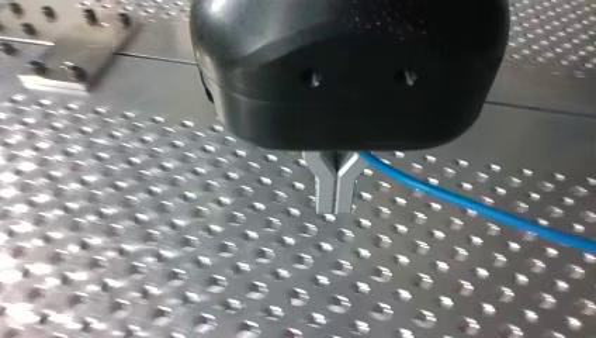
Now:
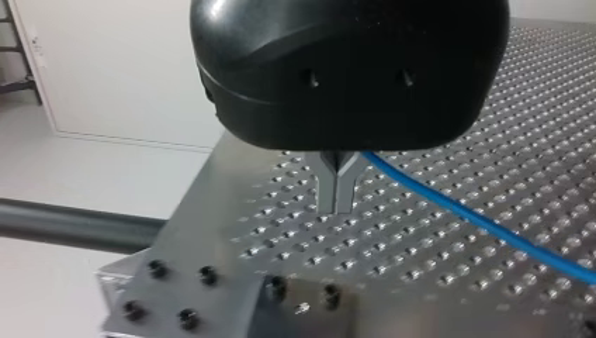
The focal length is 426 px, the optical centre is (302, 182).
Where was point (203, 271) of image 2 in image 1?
[46, 10]
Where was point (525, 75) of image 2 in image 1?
out of view
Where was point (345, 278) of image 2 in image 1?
[144, 18]
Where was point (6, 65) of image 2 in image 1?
out of view
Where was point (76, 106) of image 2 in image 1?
out of view
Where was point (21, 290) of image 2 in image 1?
out of view
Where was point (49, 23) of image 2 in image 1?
out of view
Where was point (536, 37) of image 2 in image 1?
out of view
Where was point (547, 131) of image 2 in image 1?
out of view
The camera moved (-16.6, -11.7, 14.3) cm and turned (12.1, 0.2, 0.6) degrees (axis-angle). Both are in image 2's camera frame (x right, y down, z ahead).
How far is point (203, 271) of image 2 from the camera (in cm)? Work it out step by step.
Same point in image 1: (46, 10)
Lens distortion: small
Corrected for the turn = (46, 10) rotated by (-12.1, -0.2, -0.6) degrees = (58, 110)
Parallax in y = 110 - 271 = -161 px
Pixels from centre = 110 - 182 = -72 px
Depth = (focal length * move down - pixels from centre * move ahead) / parallax = (426 * (-11.7) - (-72) * 14.3) / (-161) = (-4984.2 - (-1029.6)) / (-161) = -3954.6 / (-161) = 24.6 cm
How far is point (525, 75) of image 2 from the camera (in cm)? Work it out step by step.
Same point in image 1: out of view, so can't triangulate
Estimated depth ~ 53.5 cm
